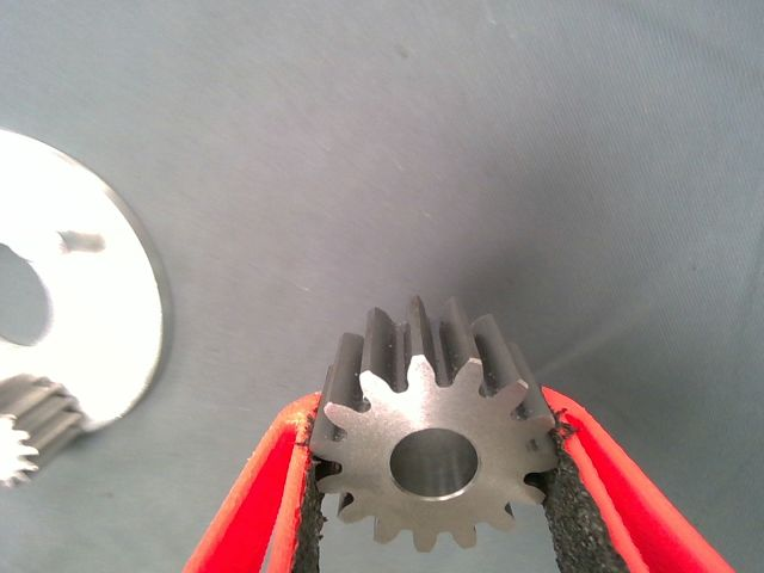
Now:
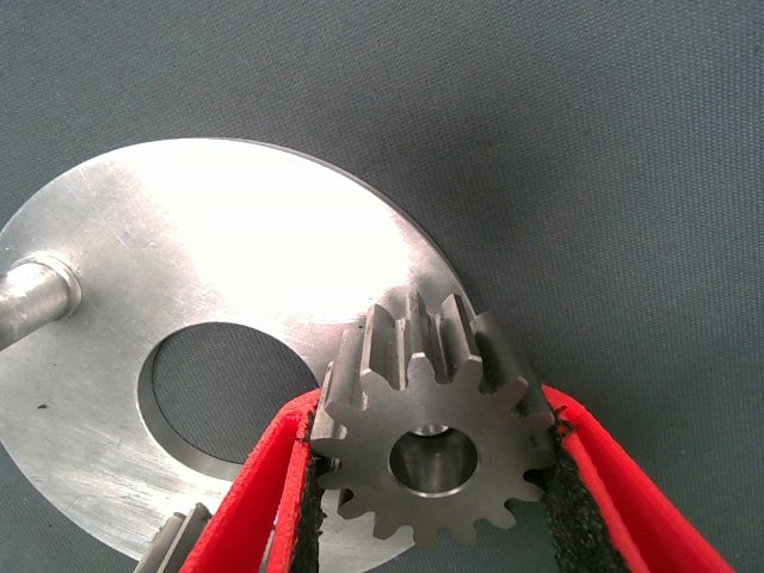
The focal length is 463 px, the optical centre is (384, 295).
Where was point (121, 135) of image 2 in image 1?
out of view
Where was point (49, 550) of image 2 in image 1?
out of view
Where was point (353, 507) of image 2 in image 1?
on the gripper
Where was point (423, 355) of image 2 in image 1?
on the gripper
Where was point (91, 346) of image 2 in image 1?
out of view
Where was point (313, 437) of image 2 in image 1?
on the gripper
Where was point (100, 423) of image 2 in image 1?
out of view
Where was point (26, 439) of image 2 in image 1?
out of view
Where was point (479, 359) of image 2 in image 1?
on the gripper
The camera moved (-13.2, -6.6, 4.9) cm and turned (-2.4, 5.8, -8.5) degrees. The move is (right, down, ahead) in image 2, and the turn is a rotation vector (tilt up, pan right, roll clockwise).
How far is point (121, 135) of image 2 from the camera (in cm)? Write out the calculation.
In image 1: out of view, so can't triangulate
Estimated depth ≈ 10.0 cm
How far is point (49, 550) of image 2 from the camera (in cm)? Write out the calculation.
In image 1: out of view, so can't triangulate
Estimated depth ≈ 14.4 cm
